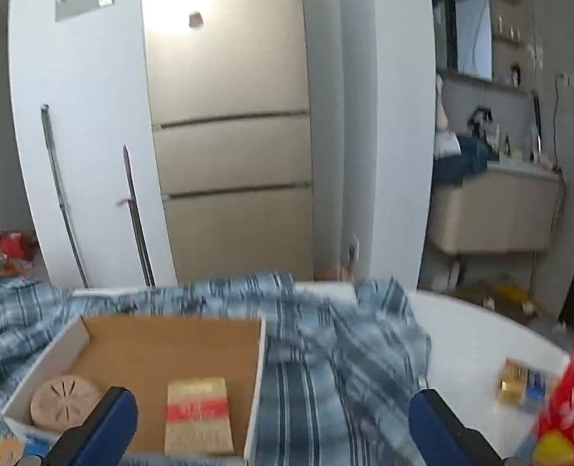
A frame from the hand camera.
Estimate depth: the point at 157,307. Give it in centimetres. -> 43.9 centimetres
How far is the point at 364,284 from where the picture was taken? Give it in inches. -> 19.8 inches
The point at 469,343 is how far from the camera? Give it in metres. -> 0.376 metres
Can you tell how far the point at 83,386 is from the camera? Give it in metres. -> 0.286 metres
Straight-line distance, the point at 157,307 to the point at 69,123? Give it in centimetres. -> 150.7 centimetres
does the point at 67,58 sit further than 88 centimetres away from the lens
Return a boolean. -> true
